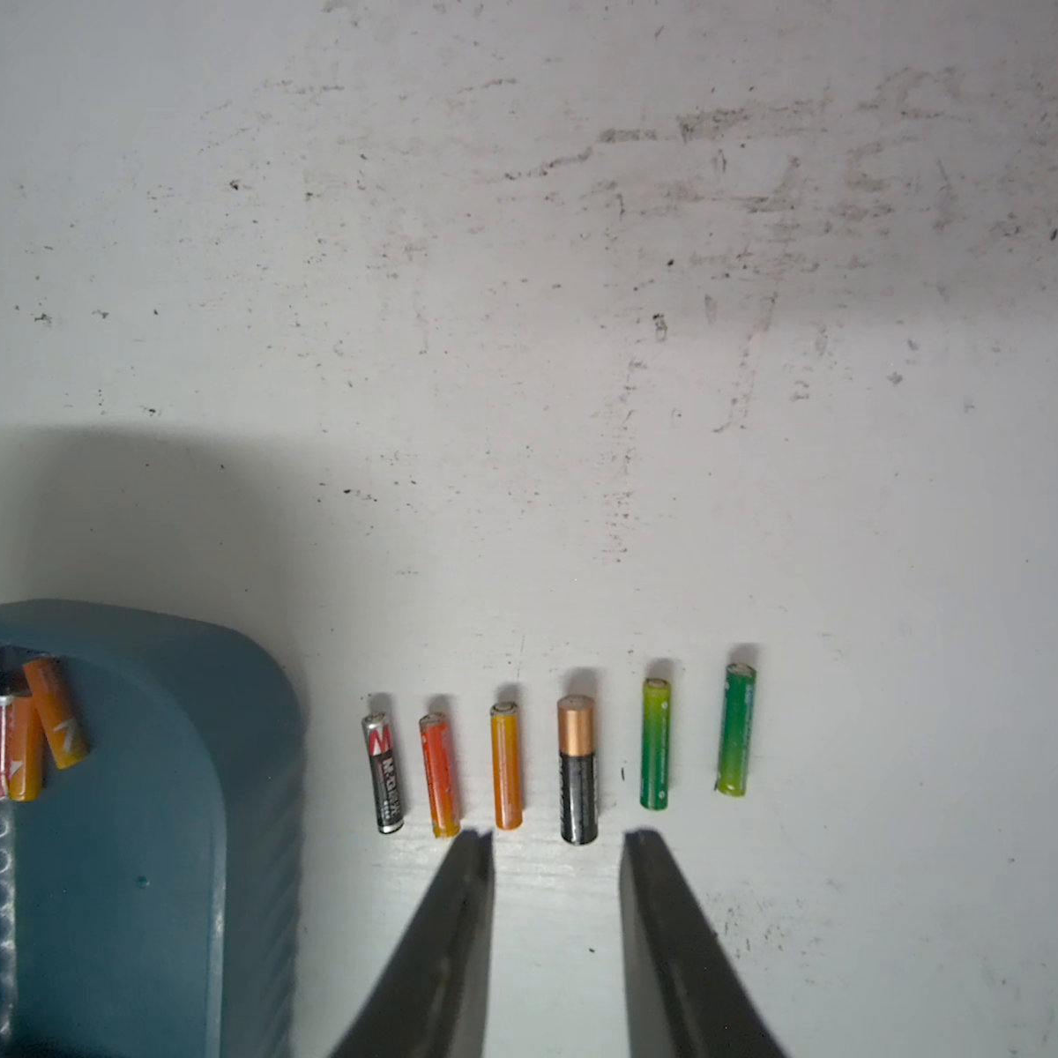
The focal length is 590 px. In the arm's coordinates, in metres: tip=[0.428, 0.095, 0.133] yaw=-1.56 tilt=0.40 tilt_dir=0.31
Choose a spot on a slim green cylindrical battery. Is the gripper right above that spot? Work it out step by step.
Slim green cylindrical battery: pixel (656, 692)
Going straight down, the gripper lands at: (584, 645)
Gap right in the picture ≈ 0.026 m
Gap up in the picture ≈ -0.013 m
Picture right, in the arm's axes = (cos(yaw), sin(yaw)) = (cos(-1.56), sin(-1.56)) = (0.011, -1.000)
Picture up, in the arm's axes = (-sin(yaw), cos(yaw)) = (1.000, 0.011)
Move = gap right × picture right + gap up × picture up = 0.026 × (0.011, -1.000) + (-0.013) × (1.000, 0.011) = (-0.013, -0.026) m
Target = tip + move = (0.428, 0.095) + (-0.013, -0.026) = (0.415, 0.069) m
Distance to move = √((-0.013)² + (-0.026)²) = 0.029 m
Lined up (within 0.02 m)? 0.029 ≥ 0.02, so no
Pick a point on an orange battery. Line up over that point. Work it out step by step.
Orange battery: pixel (502, 718)
Going straight down, the gripper lands at: (584, 645)
Gap right in the picture ≈ -0.029 m
Gap up in the picture ≈ -0.025 m
Picture right, in the arm's axes = (cos(yaw), sin(yaw)) = (cos(-1.56), sin(-1.56)) = (0.011, -1.000)
Picture up, in the arm's axes = (-sin(yaw), cos(yaw)) = (1.000, 0.011)
Move = gap right × picture right + gap up × picture up = -0.029 × (0.011, -1.000) + (-0.025) × (1.000, 0.011) = (-0.025, 0.029) m
Target = tip + move = (0.428, 0.095) + (-0.025, 0.029) = (0.403, 0.124) m
Distance to move = √((-0.025)² + 0.029²) = 0.038 m
Lined up before moving (within 0.02 m)? 0.038 ≥ 0.02, so no
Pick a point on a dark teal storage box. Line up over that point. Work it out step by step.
Dark teal storage box: pixel (150, 853)
Going straight down, the gripper lands at: (584, 645)
Gap right in the picture ≈ -0.182 m
Gap up in the picture ≈ -0.091 m
Picture right, in the arm's axes = (cos(yaw), sin(yaw)) = (cos(-1.56), sin(-1.56)) = (0.011, -1.000)
Picture up, in the arm's axes = (-sin(yaw), cos(yaw)) = (1.000, 0.011)
Move = gap right × picture right + gap up × picture up = -0.182 × (0.011, -1.000) + (-0.091) × (1.000, 0.011) = (-0.093, 0.181) m
Target = tip + move = (0.428, 0.095) + (-0.093, 0.181) = (0.335, 0.276) m
Distance to move = √((-0.093)² + 0.181²) = 0.203 m
Lined up before moving (within 0.02 m)? 0.203 ≥ 0.02, so no
